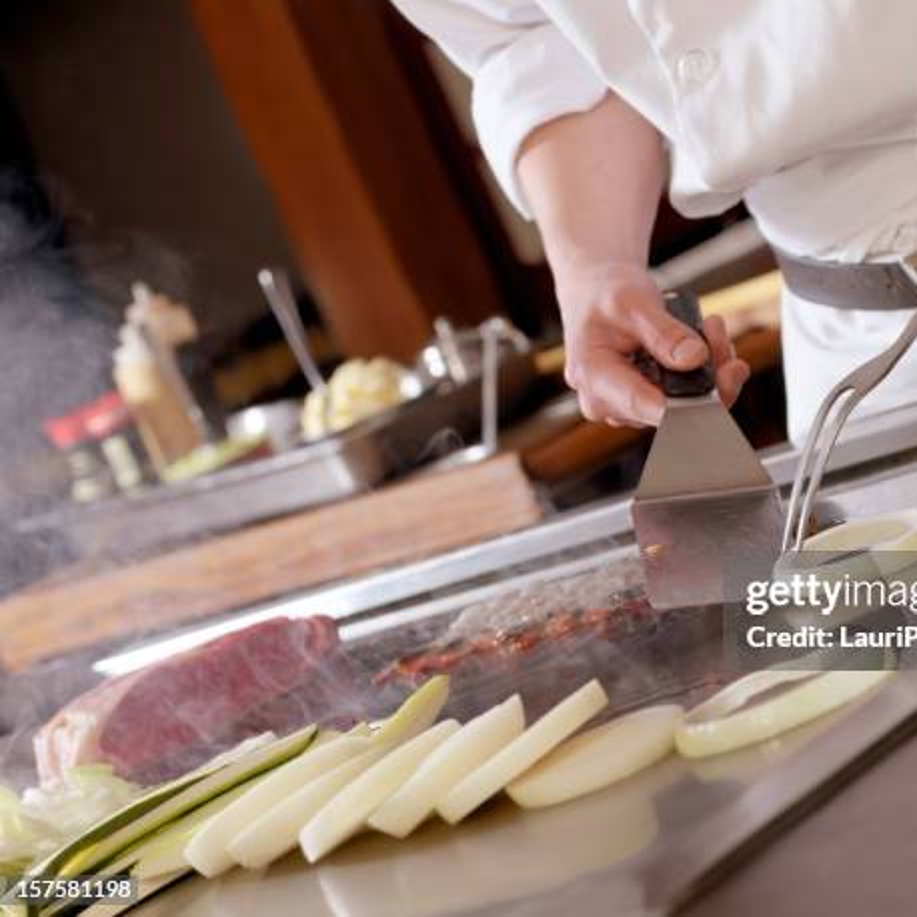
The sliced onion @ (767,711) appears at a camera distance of 3.9 ft.
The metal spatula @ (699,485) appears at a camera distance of 4.9 ft.
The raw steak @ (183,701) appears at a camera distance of 5.3 ft.
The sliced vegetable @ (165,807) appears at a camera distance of 4.5 ft.
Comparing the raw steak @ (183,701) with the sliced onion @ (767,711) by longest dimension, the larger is the raw steak.
